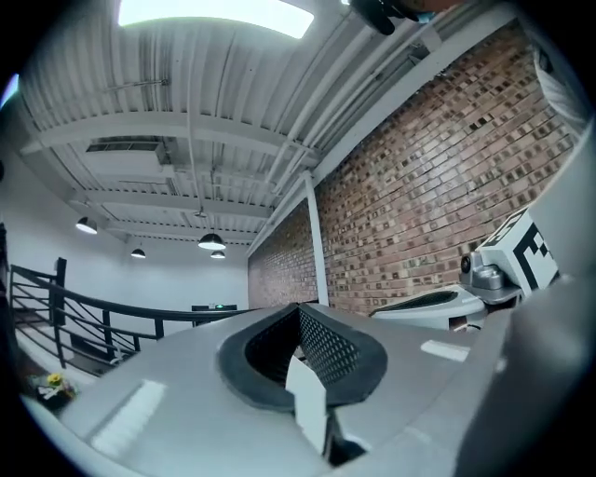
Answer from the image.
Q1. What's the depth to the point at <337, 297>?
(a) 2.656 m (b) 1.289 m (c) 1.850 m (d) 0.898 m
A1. (b)

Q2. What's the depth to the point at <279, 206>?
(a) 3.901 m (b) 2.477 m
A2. (b)

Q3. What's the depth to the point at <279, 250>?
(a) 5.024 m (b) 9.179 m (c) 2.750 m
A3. (c)

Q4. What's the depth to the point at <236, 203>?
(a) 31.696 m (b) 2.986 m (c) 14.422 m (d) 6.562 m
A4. (b)

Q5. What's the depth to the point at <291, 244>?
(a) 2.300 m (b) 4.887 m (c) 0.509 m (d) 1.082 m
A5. (a)

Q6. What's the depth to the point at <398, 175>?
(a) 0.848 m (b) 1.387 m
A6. (a)

